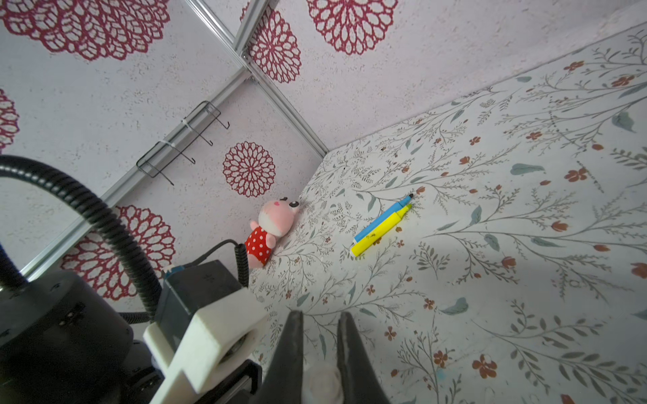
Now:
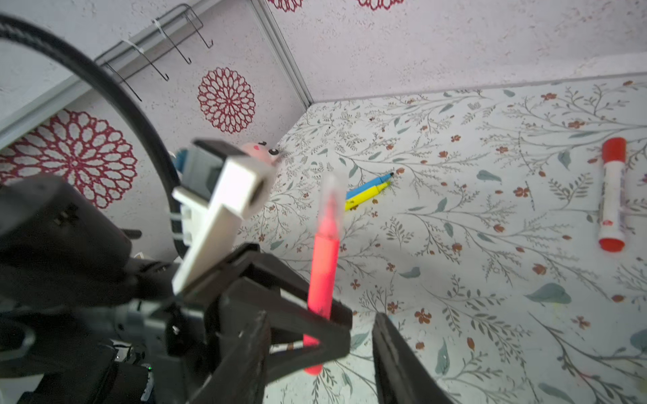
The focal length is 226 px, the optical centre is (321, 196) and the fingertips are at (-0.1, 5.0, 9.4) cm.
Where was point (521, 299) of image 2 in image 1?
[630, 321]
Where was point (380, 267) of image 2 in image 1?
[416, 306]
